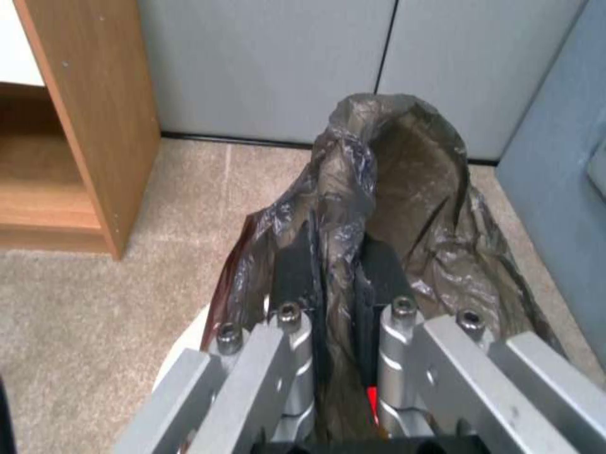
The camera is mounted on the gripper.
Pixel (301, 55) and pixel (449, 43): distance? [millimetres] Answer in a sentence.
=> Pixel (301, 55) and pixel (449, 43) are 349 mm apart.
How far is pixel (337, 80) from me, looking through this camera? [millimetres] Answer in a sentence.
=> Seen from the camera, pixel (337, 80) lies at a depth of 780 mm.
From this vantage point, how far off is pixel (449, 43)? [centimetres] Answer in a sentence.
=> From the lens, pixel (449, 43) is about 73.2 cm away.
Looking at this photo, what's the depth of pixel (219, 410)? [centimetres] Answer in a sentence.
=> In camera coordinates, pixel (219, 410) has a depth of 6.8 cm.
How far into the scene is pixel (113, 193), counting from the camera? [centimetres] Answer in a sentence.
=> In this image, the depth of pixel (113, 193) is roughly 59.1 cm.
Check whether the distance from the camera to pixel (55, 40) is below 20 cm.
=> no
